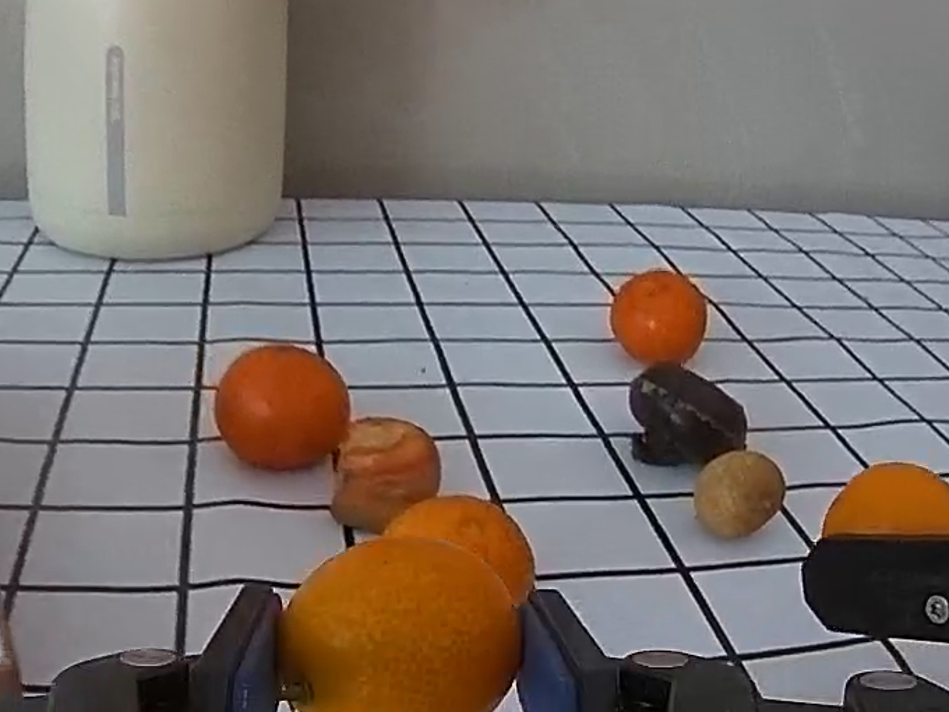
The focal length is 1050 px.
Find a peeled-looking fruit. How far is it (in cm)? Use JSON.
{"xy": [388, 472], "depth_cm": 29.7}
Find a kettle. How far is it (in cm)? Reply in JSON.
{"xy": [159, 0], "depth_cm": 44.4}
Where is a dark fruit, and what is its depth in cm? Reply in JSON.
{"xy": [685, 415], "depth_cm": 32.9}
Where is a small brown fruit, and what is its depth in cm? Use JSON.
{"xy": [738, 493], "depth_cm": 29.8}
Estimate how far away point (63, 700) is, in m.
0.091
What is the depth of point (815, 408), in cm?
39.4
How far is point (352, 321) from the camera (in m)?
0.444
